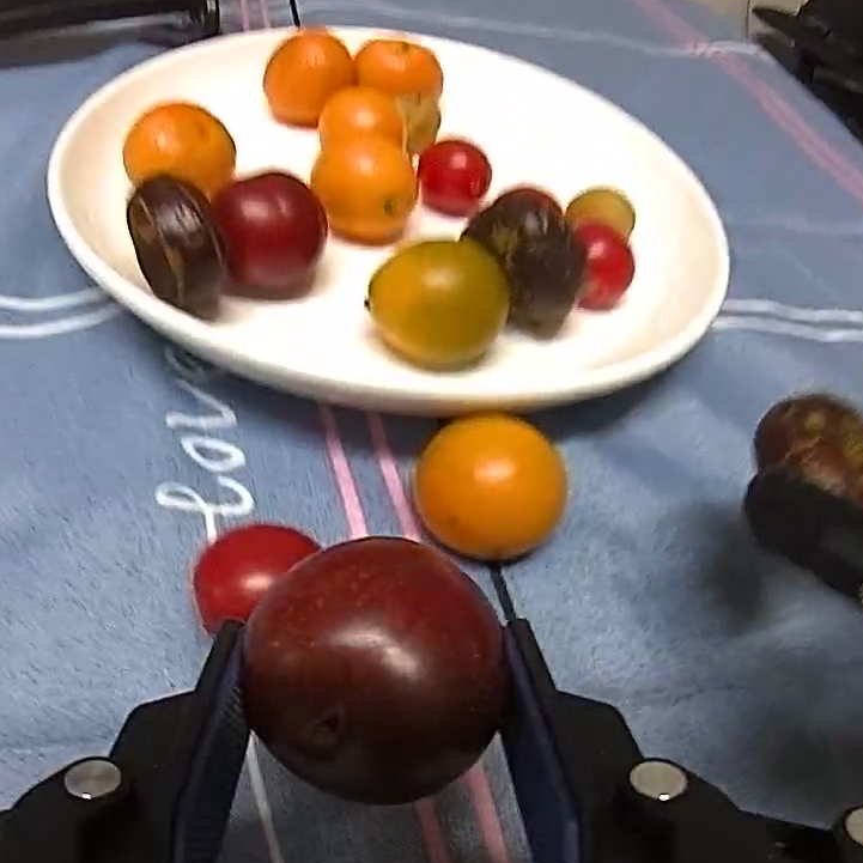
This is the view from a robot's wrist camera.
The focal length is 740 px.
Looking at the dark red plum, how wide is it? (Unit: inches) Format: JSON
Answer: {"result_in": 1.6}
